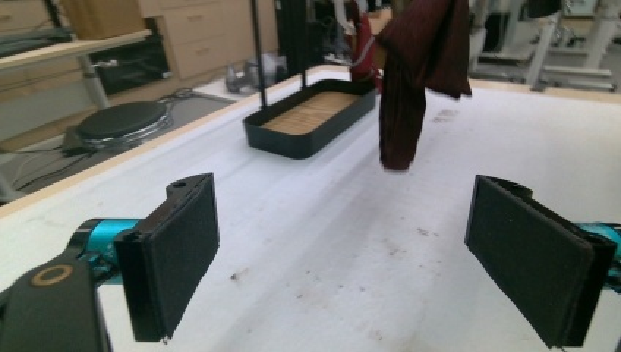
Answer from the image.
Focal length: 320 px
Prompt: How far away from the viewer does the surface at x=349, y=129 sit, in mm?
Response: 415

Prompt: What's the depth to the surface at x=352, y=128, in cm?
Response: 41.7

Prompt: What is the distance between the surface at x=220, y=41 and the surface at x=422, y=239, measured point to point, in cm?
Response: 302.7

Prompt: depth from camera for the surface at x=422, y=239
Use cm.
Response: 24.2

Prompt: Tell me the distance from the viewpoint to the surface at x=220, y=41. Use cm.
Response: 284.7

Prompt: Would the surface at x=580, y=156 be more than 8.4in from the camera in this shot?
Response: yes

